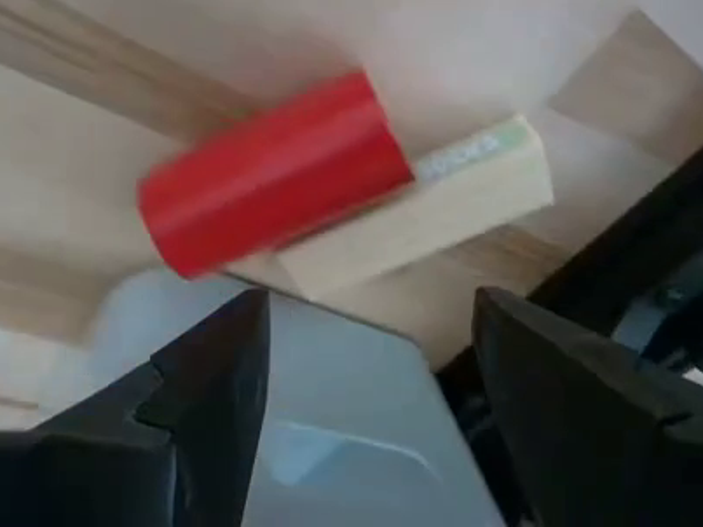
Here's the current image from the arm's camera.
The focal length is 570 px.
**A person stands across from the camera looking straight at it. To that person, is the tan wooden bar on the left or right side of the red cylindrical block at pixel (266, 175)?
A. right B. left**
B

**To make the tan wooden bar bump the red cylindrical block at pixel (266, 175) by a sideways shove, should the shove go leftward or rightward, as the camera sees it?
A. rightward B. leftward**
B

